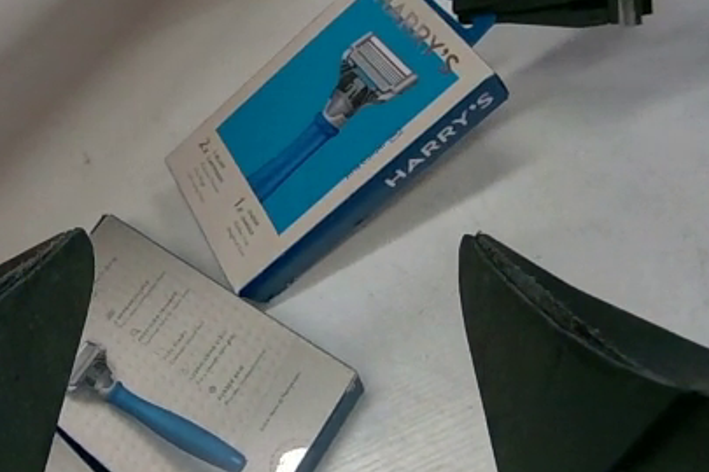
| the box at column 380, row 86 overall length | 193 mm |
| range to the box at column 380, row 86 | 384 mm |
